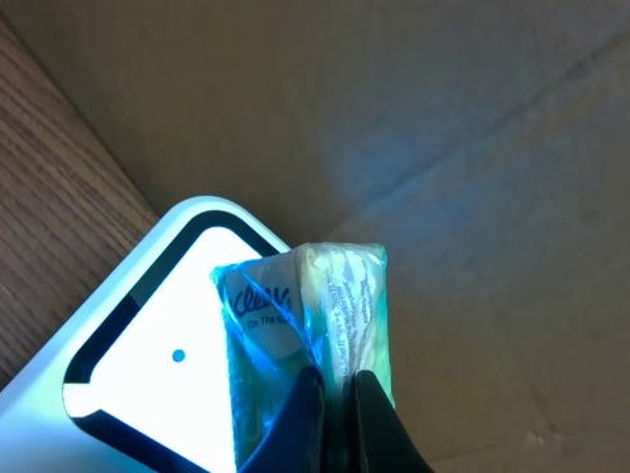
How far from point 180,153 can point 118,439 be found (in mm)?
156

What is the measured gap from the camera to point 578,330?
0.542 ft

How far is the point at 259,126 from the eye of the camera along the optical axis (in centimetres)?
20.5

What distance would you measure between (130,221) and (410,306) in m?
0.15

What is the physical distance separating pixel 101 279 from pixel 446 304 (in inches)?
6.44

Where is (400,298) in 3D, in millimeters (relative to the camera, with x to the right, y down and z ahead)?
(42, 30, 203)

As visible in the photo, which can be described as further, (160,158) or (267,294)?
(160,158)

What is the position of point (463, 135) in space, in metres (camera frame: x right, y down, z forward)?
(0.057, -0.038, 0.158)

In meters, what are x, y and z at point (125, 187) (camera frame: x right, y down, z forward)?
(-0.103, -0.027, 0.242)

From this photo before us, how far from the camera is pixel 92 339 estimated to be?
0.12m

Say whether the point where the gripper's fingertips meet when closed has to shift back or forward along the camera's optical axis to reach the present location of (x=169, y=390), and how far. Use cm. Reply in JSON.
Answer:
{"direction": "forward", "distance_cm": 3.7}

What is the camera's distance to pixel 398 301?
204 millimetres

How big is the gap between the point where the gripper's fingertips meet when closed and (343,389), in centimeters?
1.0

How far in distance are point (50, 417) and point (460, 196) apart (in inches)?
5.96

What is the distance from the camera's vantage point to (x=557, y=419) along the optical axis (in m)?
0.19

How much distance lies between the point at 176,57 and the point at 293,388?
18.6cm

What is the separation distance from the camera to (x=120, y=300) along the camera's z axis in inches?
5.17

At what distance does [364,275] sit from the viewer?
0.333 feet

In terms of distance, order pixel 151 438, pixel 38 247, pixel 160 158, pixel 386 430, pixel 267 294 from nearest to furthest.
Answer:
pixel 386 430 → pixel 267 294 → pixel 151 438 → pixel 38 247 → pixel 160 158

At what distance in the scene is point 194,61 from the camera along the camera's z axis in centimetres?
20.8

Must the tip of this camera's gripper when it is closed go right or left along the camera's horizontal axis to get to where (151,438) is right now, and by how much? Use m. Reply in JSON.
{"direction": "left", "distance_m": 0.055}

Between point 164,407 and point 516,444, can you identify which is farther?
point 516,444

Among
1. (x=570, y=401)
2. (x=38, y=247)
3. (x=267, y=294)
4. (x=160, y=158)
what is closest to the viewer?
(x=267, y=294)

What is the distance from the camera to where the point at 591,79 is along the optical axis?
0.13m

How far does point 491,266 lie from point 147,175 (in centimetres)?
19.4

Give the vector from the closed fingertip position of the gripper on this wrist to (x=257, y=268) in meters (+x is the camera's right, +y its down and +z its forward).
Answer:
(-0.022, -0.026, 0.013)

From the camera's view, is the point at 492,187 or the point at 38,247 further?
the point at 38,247
